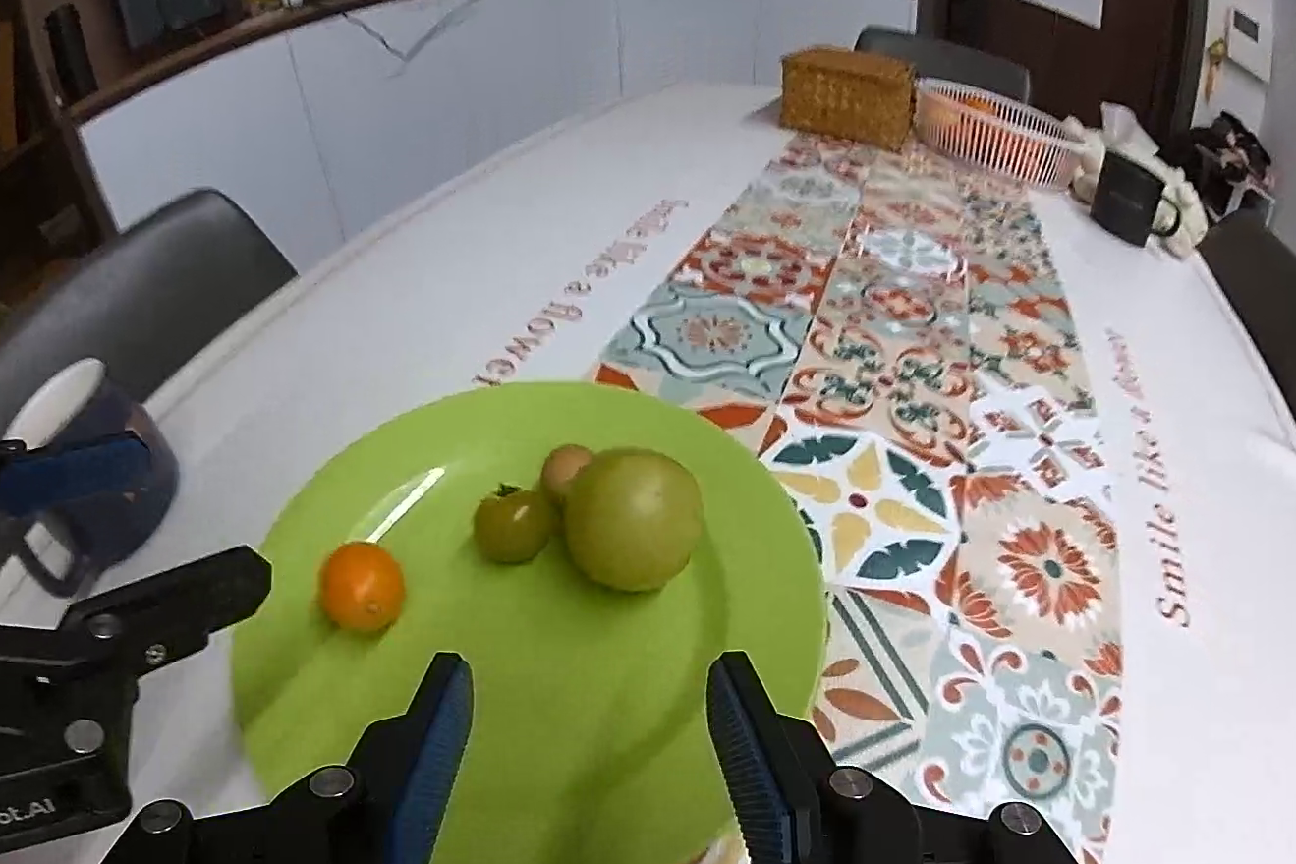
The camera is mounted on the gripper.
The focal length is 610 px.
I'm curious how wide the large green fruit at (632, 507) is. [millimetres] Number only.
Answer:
46
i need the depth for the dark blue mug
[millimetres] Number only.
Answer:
214
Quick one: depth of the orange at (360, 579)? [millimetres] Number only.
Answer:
202
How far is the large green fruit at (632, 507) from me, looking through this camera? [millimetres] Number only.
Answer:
194
